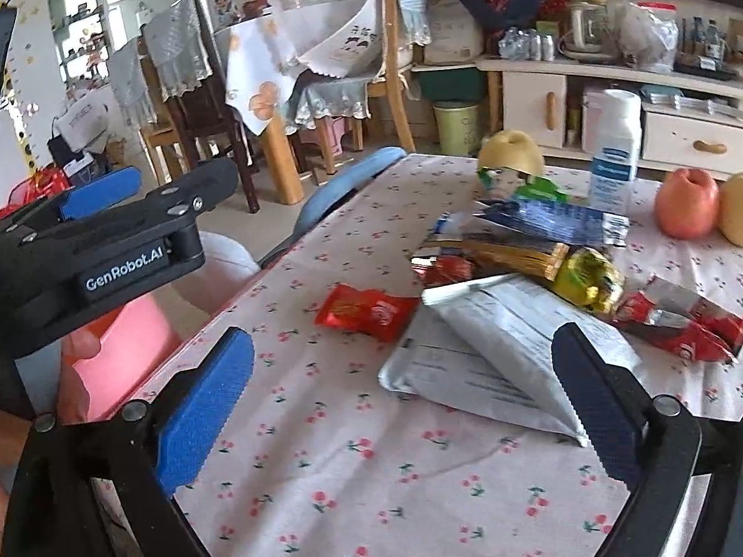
Q: Longest side of the small red foil snack wrapper located at column 367, row 312 — how long, in cm? Answer in JSON.
A: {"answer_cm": 7.3}
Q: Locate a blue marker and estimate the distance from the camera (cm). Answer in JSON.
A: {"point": null, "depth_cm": null}
Q: At which pixel can you see the blue foil wrapper, and how far away, in cm? Answer in JSON.
A: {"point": [555, 219], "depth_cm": 28.1}
Q: Quick one: depth of the white bottle, in cm? Answer in JSON.
A: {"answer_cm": 32.6}
